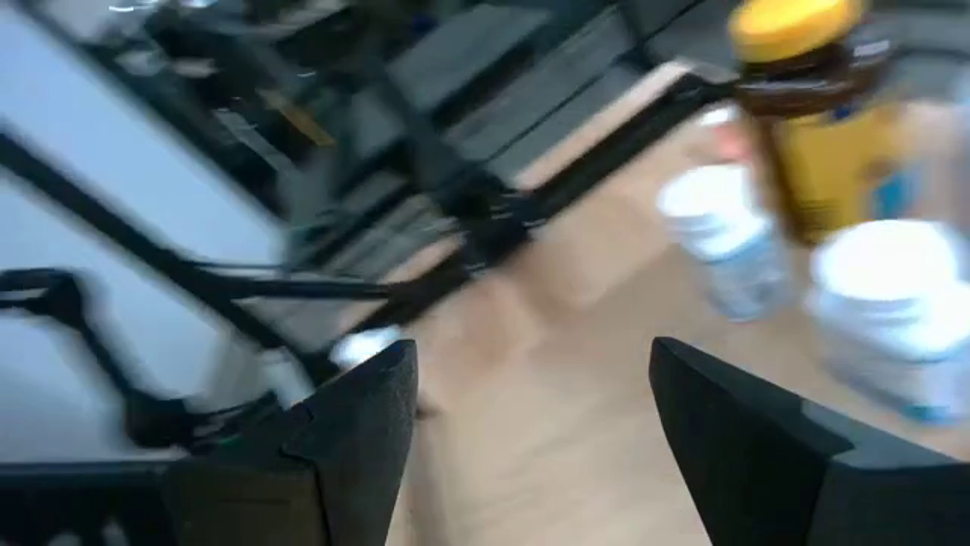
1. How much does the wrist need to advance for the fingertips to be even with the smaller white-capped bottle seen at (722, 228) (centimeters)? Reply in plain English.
The smaller white-capped bottle seen at (722, 228) lies ahead of the gripper tips, along the gripper axis, by 14.0 centimeters.
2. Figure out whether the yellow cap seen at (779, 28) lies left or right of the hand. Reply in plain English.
In this image, the yellow cap seen at (779, 28) sits on the gripper's right.
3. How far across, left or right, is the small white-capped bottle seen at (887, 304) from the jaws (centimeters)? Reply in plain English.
The horizontal offset in the image from the tool tip to the small white-capped bottle seen at (887, 304) is 12.6 centimeters to the right.
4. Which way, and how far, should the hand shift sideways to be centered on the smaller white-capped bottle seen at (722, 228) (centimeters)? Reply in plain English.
The left-right offset of the smaller white-capped bottle seen at (722, 228) with respect to the end effector is 10.2 centimeters to the right.
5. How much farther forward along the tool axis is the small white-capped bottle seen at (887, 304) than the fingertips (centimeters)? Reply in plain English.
The fingertips would draw even with the small white-capped bottle seen at (887, 304) after a forward move of 5.9 centimeters.
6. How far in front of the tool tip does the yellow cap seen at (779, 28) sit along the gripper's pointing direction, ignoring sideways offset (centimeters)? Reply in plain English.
For the fingertips to be even with the yellow cap seen at (779, 28), the arm must advance 14.4 centimeters.
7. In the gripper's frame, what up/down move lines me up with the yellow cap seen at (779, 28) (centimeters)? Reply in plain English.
The TCP, moving up or down in gripper coordinates to center on the yellow cap seen at (779, 28), needs to go 8.2 centimeters up.
